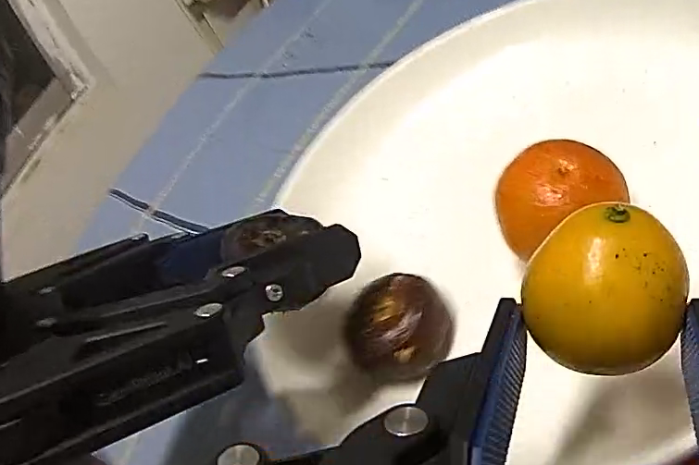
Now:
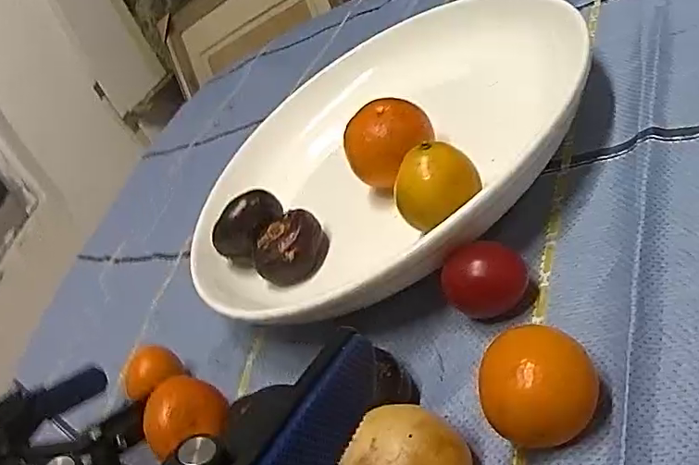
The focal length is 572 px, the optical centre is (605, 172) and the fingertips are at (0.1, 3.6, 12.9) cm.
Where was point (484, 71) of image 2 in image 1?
[685, 97]
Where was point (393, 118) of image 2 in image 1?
[580, 183]
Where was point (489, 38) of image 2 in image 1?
[688, 49]
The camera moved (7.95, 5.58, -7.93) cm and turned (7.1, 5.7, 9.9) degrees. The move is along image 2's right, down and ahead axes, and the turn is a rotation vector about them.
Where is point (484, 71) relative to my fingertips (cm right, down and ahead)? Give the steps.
In image 1: (685, 97)
Lens distortion: small
Without the rotation = (685, 97) rotated by (-7.1, -5.7, -9.9) degrees = (620, 161)
Disparity in x = 620 - 484 = 136 px
Pixels from centre = 620 - 605 = 15 px
Depth = (focal length * move right - pixels from centre * move ahead) / disparity = (572 * 7.95 - 15 * (-7.93)) / 136 = (4547.4 - (-118.95)) / 136 = 4666.35 / 136 = 34.3 cm
Right of the camera ≈ -7.4 cm
Down from the camera ≈ -6.2 cm
From the fingertips = (right, down, depth) - fingertips = (-7.4, -6.2, 34.3) - (0.1, 3.6, 12.9) = (-7.5, -9.8, 21.4) cm
Would closing now pinch that exact spot? no
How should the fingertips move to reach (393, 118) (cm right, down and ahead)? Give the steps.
In image 1: (580, 183)
Lens distortion: small
Without the rotation = (580, 183) rotated by (-7.1, -5.7, -9.9) degrees = (531, 264)
Disparity in y = 264 - 118 = 146 px
Pixels from centre = 264 - 172 = 92 px
Depth = (focal length * move down - pixels from centre * move ahead) / disparity = (572 * 5.58 - 92 * (-7.93)) / 146 = (3191.76 - (-729.56)) / 146 = 3921.32 / 146 = 26.9 cm
Right of the camera ≈ -10.4 cm
Down from the camera ≈ -2.6 cm
From the fingertips = (right, down, depth) - fingertips = (-10.4, -2.6, 26.9) - (0.1, 3.6, 12.9) = (-10.5, -6.2, 14.0) cm
Would closing now pinch that exact spot? no
